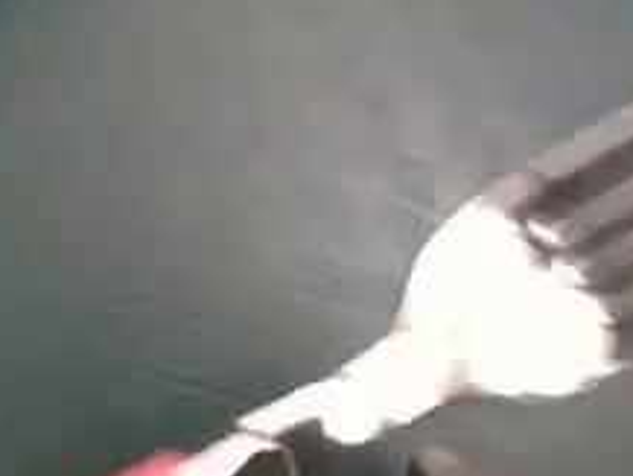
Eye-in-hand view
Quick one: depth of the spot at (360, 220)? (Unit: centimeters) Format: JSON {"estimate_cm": 13}
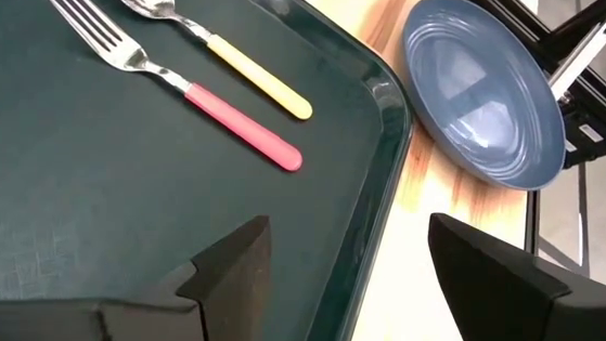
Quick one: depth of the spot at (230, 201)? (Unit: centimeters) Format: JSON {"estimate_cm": 25}
